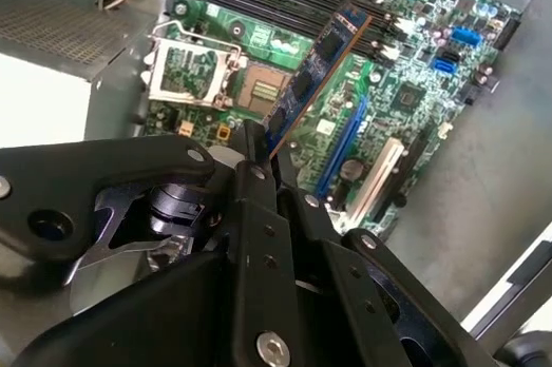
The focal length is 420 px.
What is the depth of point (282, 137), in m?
0.141
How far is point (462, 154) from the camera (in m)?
0.330
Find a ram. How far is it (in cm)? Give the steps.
Location: (326, 66)
Endpoints: (268, 137), (359, 7)
Apparent span = √((359 - 268)² + (137 - 7)²) = 159 px
True span ≈ 5.2 cm
Distance from the camera = focal length × true span / apparent span = 420 × 5.2 / 159 = 13.7 cm
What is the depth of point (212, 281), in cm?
8.1
